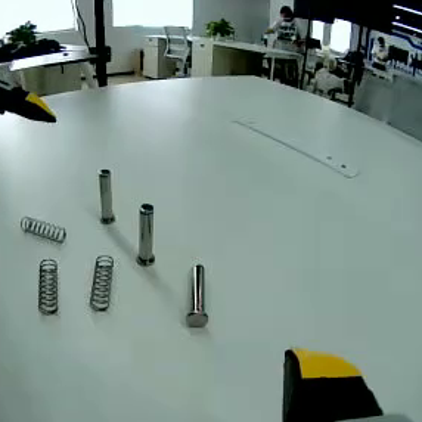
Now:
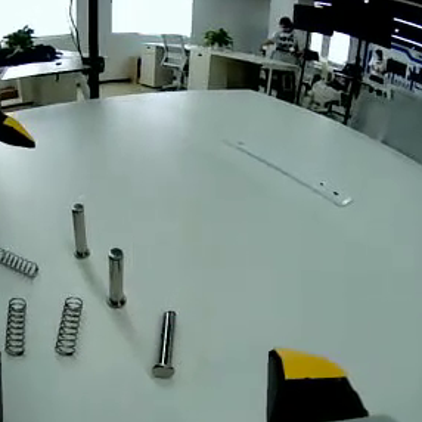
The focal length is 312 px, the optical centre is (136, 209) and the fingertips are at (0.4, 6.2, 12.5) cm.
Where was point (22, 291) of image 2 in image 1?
[52, 254]
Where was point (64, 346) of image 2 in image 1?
[97, 301]
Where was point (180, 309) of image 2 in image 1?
[207, 266]
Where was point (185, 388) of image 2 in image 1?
[213, 345]
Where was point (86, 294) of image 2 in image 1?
[115, 253]
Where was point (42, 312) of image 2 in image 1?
[71, 273]
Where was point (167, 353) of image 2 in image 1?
[199, 302]
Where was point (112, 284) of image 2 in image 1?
[142, 242]
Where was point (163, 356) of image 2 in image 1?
[195, 305]
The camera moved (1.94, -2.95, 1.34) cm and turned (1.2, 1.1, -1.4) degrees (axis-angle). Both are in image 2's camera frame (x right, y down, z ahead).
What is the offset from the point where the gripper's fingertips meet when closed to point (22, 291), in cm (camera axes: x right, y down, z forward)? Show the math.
Match in image 1: (52, 254)
Lens distortion: too large to triangulate
Depth: about 27.2 cm
Right of the camera: about -10.7 cm
Down from the camera: about 7.7 cm
Offset = (right, down, depth) - fingertips = (-10.7, 7.7, 27.2) - (0.4, 6.2, 12.5) = (-11.1, 1.5, 14.7) cm
Would the fingertips close on that exact spot? no
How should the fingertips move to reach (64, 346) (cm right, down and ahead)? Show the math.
Match in image 1: (97, 301)
Lens distortion: too large to triangulate
Depth: about 22.4 cm
Right of the camera: about -5.7 cm
Down from the camera: about 10.7 cm
Offset = (right, down, depth) - fingertips = (-5.7, 10.7, 22.4) - (0.4, 6.2, 12.5) = (-6.1, 4.5, 9.9) cm
Would the fingertips close on that exact spot? no
